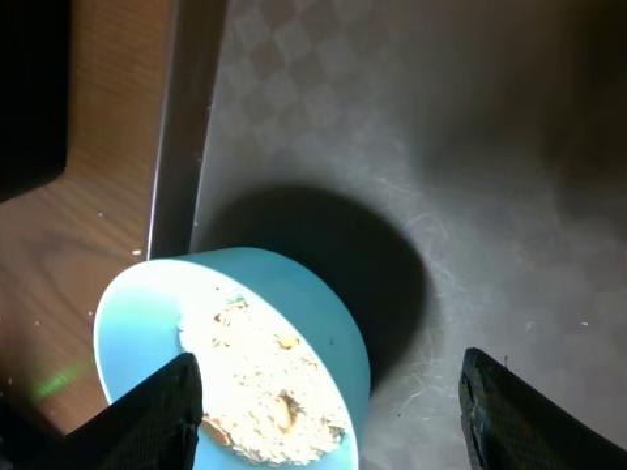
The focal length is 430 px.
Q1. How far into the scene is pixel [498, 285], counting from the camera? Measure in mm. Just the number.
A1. 144

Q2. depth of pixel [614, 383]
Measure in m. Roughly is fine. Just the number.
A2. 0.14

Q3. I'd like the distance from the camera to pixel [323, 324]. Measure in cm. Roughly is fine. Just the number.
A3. 15

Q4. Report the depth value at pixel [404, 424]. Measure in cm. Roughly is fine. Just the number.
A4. 18

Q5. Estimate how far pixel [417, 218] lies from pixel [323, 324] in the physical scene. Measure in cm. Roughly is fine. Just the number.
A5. 5

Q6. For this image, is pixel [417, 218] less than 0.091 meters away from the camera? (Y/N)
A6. N

